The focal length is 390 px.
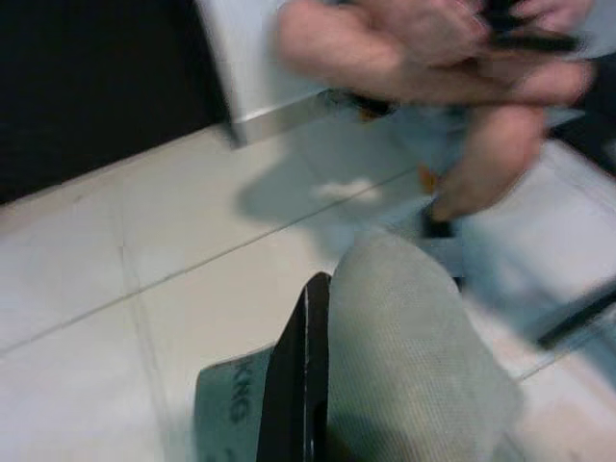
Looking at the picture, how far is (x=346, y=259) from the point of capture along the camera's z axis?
0.344 ft

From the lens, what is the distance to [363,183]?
97.2cm

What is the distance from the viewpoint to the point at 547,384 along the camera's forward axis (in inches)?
27.48

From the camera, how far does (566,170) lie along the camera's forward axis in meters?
0.97

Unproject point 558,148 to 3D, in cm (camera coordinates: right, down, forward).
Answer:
(64.9, -21.3, 101.0)

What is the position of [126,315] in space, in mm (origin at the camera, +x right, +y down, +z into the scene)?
(-386, 178, 818)

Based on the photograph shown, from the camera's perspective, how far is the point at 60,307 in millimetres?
837

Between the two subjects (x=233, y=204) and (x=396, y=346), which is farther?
(x=233, y=204)

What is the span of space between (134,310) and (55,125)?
1.542 ft

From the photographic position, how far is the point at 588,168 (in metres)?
0.96

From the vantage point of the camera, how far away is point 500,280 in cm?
81.1

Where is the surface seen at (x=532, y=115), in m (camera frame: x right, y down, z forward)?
(0.270, -0.139, 0.470)

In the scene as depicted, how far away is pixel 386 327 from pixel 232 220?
2.880ft

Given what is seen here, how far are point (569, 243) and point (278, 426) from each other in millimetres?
966

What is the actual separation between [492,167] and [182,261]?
663 millimetres

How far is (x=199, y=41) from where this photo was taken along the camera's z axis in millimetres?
864

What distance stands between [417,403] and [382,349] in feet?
0.04

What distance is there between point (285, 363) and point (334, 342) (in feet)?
0.04

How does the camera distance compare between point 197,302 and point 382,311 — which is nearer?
point 382,311

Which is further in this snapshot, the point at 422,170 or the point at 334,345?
the point at 422,170

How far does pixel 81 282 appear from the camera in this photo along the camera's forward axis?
2.834ft
